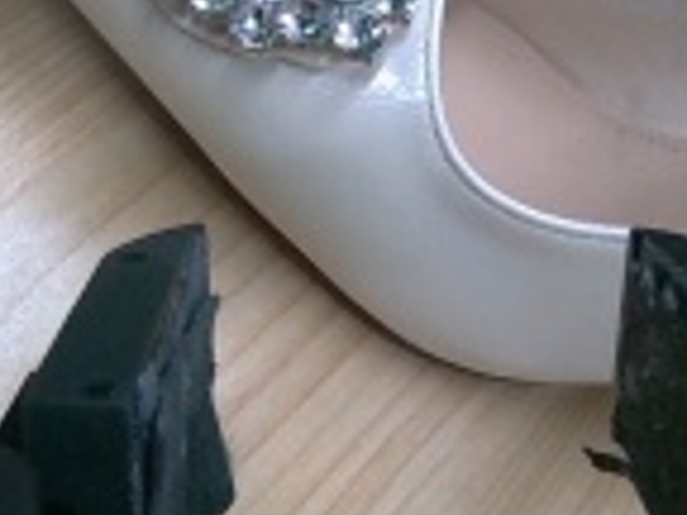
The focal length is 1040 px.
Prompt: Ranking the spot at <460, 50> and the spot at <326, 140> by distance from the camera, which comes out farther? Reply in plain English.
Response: The spot at <460, 50>, I'd say.

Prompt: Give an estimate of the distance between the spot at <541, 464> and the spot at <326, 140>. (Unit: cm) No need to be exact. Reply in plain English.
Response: The distance is about 7 centimeters.

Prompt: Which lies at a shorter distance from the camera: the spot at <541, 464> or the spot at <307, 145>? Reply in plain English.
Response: The spot at <307, 145> is in front.

